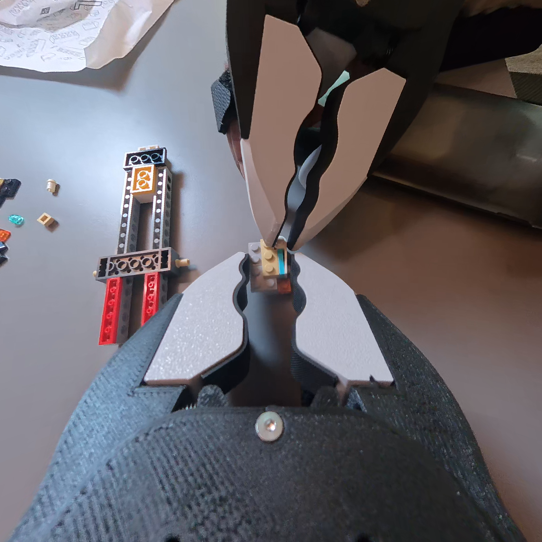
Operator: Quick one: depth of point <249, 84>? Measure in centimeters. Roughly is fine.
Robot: 9
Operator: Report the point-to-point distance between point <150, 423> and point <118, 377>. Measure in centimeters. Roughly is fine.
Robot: 2
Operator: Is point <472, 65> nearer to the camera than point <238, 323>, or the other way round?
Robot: point <238, 323>
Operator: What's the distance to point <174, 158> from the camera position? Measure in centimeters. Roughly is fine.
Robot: 19
